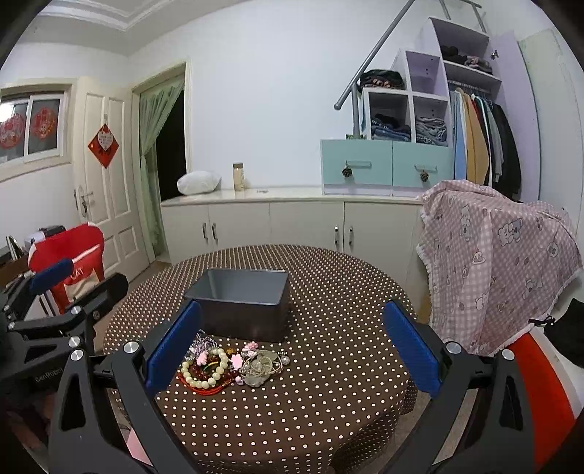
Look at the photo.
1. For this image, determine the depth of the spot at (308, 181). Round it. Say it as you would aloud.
one hundred fifty centimetres
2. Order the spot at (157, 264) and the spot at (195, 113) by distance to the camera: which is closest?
the spot at (195, 113)
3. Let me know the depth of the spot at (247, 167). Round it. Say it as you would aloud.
one hundred fifty-six centimetres
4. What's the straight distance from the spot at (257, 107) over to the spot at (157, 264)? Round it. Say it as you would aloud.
one hundred eighty-seven centimetres
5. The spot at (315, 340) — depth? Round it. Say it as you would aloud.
twenty-nine centimetres
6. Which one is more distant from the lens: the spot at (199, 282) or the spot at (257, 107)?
the spot at (257, 107)
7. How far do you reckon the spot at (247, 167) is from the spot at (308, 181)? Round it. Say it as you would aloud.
forty-six centimetres
